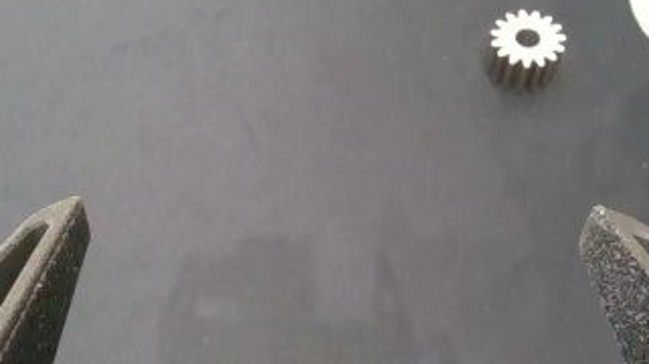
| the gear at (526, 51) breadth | 40 millimeters |
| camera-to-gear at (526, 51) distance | 379 millimeters |
